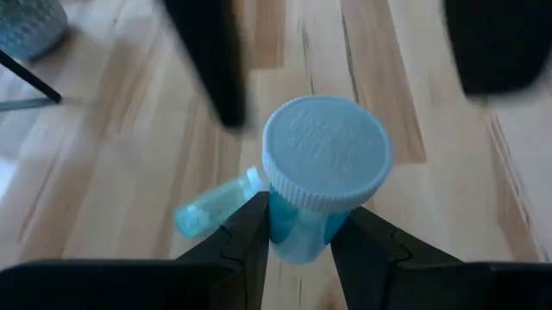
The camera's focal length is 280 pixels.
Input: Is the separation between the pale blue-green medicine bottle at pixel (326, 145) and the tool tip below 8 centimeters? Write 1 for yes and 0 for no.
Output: 1
